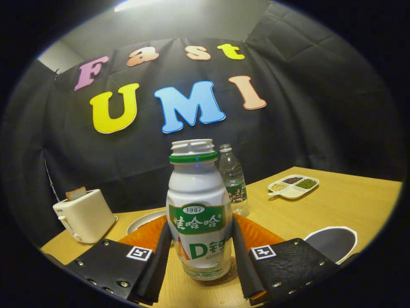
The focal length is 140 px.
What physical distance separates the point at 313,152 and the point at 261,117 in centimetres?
42.5

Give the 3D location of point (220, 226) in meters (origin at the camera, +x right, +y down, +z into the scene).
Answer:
(0.013, 0.065, 0.096)

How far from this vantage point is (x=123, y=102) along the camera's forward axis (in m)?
0.601

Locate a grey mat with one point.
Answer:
(332, 243)

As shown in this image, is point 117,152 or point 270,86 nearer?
point 117,152

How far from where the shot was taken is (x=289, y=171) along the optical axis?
1.757ft

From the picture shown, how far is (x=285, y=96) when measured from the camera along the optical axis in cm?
75.5

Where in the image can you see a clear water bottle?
(234, 181)

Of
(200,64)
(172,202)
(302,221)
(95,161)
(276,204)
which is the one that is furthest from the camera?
(200,64)

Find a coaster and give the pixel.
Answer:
(229,275)

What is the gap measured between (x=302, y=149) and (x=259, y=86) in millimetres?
540

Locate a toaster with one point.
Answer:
[84,216]

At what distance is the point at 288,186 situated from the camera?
0.382 m

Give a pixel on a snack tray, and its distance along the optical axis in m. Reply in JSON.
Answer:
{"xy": [293, 187], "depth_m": 0.359}

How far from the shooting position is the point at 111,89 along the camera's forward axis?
585 millimetres

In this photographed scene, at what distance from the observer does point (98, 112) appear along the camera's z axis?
1.820ft

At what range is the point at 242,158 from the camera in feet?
2.339

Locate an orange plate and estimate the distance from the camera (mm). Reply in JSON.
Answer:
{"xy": [255, 233], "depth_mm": 89}

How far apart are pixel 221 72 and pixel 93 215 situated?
3.310 ft

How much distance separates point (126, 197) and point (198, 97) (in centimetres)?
68.6

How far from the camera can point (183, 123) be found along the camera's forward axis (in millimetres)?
664

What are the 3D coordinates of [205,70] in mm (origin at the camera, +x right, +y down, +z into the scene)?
(3, -594, 723)

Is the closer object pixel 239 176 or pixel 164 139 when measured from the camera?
pixel 239 176
